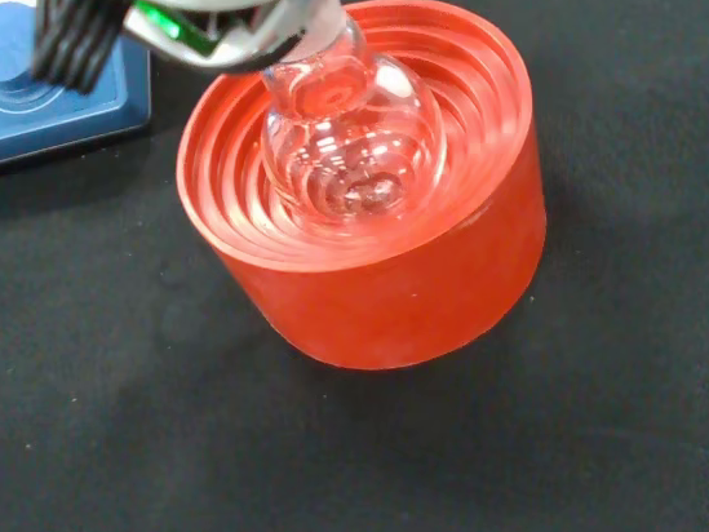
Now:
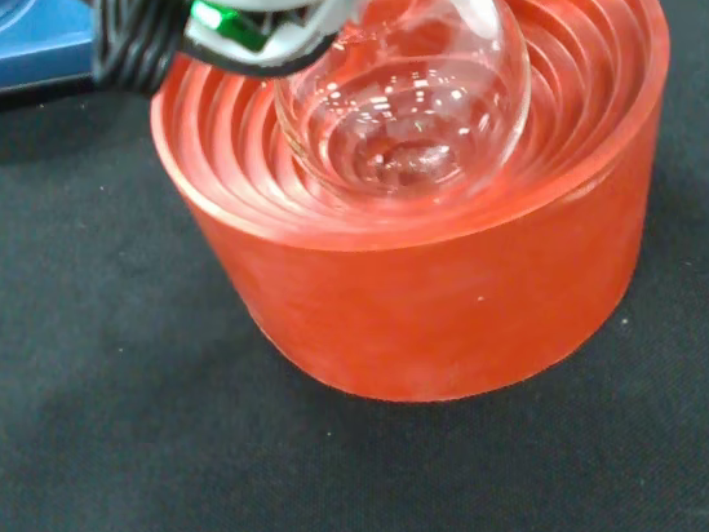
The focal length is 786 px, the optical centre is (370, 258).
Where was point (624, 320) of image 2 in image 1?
[531, 298]
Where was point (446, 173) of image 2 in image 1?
[395, 199]
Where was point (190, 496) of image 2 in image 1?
[231, 448]
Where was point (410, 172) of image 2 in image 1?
[368, 202]
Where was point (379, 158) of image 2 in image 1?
[344, 193]
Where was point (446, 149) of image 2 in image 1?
[391, 182]
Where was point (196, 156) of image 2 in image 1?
[210, 205]
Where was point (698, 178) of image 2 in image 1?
[588, 184]
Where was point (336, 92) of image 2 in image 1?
[305, 154]
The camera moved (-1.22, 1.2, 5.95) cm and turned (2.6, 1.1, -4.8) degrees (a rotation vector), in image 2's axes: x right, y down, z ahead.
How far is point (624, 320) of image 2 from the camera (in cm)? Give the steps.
In image 1: (531, 298)
Lens distortion: small
Corrected for the turn = (531, 298) rotated by (-2.6, -1.1, 4.8) degrees = (511, 346)
Parallax in x = 511 - 624 = -113 px
Pixels from centre = 511 - 370 = 141 px
Depth = (focal length * move right - pixels from centre * move ahead) / parallax = (786 * (-1.22) - 141 * 5.95) / (-113) = (-958.92 - 838.95) / (-113) = -1797.87 / (-113) = 15.9 cm
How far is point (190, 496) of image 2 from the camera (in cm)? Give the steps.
In image 1: (231, 448)
Lens distortion: small
Corrected for the turn = (231, 448) rotated by (-2.6, -1.1, 4.8) degrees = (196, 474)
Parallax in y = 474 - 496 = -22 px
Pixels from centre = 474 - 258 = 216 px
Depth = (focal length * move down - pixels from centre * move ahead) / parallax = (786 * 1.2 - 216 * 5.95) / (-22) = (943.2 - 1285.2) / (-22) = -342 / (-22) = 15.5 cm
